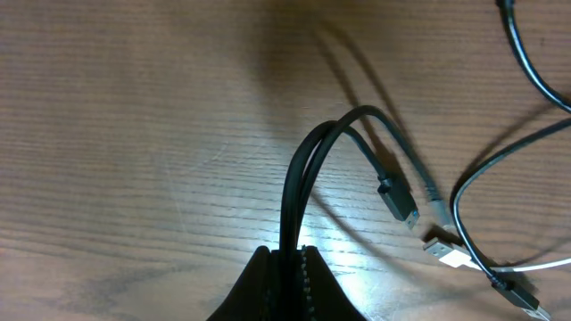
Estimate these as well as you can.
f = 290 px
I'd like to know the width of the black USB plug located at (393,190). (in mm)
16 millimeters
The black USB plug located at (393,190) — depth?
[A] 172 millimeters
[B] 318 millimeters
A
